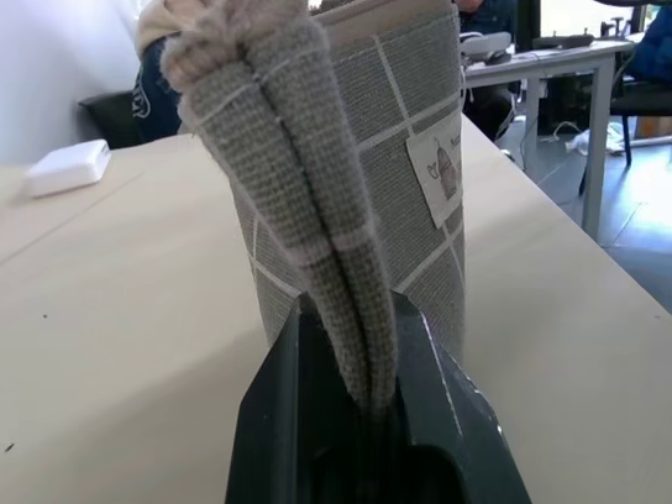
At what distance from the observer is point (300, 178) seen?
62 millimetres

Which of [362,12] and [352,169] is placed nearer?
[352,169]

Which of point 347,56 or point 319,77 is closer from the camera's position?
point 319,77

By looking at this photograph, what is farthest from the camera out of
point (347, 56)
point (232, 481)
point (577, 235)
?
point (577, 235)

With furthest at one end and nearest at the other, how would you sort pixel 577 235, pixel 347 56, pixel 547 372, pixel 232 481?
pixel 577 235 → pixel 547 372 → pixel 347 56 → pixel 232 481

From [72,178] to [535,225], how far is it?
455mm

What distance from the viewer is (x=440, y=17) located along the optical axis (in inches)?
4.91

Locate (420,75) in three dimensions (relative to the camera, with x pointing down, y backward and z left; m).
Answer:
(-0.044, -0.123, -0.021)

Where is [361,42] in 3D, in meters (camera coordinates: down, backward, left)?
(-0.047, -0.111, -0.006)

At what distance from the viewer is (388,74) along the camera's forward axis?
11.7 cm

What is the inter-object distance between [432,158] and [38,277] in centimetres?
31.5

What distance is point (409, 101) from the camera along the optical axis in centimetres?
12.3

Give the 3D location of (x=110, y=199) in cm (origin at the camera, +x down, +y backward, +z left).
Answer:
(-5.5, -50.3, 23.7)

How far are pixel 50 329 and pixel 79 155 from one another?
37.1cm

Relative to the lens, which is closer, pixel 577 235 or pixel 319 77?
pixel 319 77

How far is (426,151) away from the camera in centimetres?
13.0

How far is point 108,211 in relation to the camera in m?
0.465

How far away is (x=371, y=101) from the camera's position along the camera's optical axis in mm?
115

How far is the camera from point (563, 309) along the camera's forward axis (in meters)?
0.205

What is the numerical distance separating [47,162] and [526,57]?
0.958 metres

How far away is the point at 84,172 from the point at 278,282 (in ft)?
1.520

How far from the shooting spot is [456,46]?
0.433ft

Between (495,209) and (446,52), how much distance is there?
203mm
